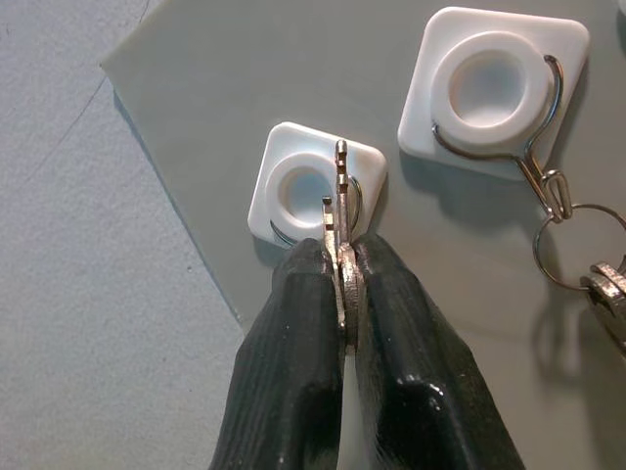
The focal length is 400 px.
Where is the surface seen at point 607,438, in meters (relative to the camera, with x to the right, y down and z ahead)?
(0.079, 0.056, 0.106)

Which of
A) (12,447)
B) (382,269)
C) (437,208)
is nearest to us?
(382,269)

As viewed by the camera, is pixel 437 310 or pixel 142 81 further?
pixel 142 81

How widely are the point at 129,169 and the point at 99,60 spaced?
4.6cm

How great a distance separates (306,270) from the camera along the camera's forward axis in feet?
0.251

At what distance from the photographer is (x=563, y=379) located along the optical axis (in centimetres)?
10.7

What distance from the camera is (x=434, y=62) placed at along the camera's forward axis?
101 millimetres

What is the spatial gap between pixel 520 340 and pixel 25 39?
0.224 m

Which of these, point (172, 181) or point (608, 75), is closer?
point (608, 75)

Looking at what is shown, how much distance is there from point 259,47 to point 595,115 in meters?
0.096

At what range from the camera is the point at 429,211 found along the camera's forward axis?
4.45 inches

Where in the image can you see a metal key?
(341, 230)

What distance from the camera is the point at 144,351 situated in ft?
0.547

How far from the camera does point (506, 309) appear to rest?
0.110 m

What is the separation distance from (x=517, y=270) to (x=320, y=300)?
6.6 cm

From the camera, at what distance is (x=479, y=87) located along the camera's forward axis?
9.5 cm

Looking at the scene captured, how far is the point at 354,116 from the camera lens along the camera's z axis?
0.384ft

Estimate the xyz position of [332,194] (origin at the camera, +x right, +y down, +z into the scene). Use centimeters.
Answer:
(0.5, -1.0, 11.2)
